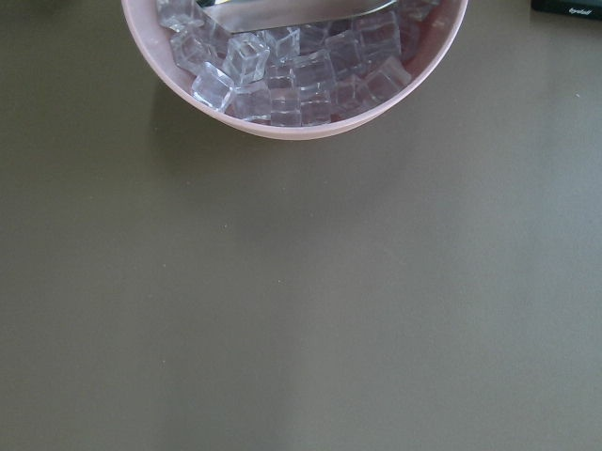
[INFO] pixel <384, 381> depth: 12 inches
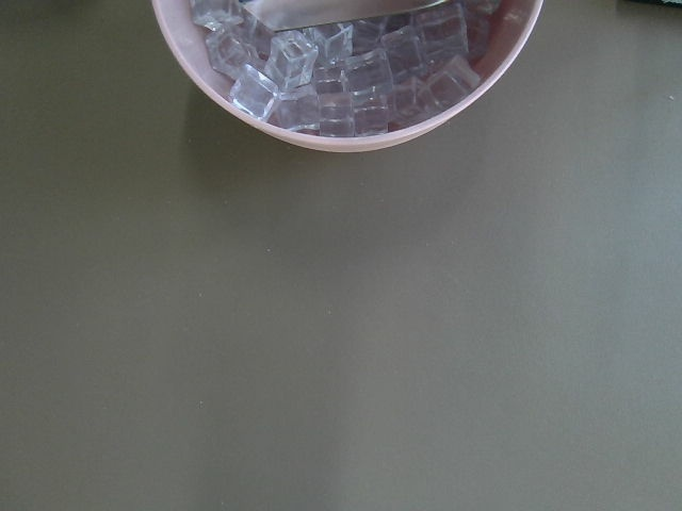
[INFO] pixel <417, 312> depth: 13 inches
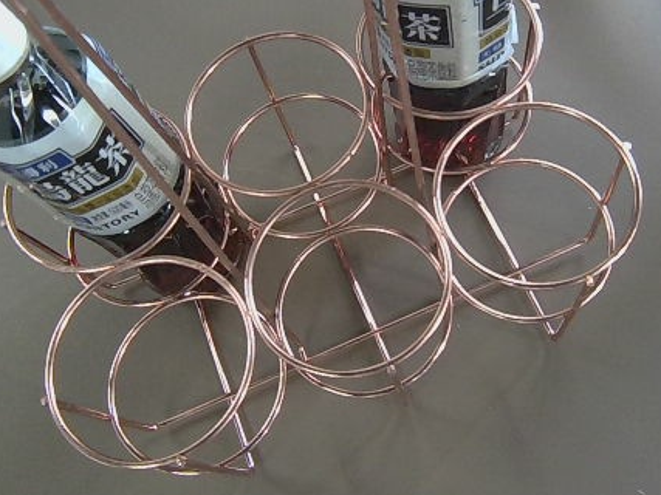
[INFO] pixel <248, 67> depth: 19 inches
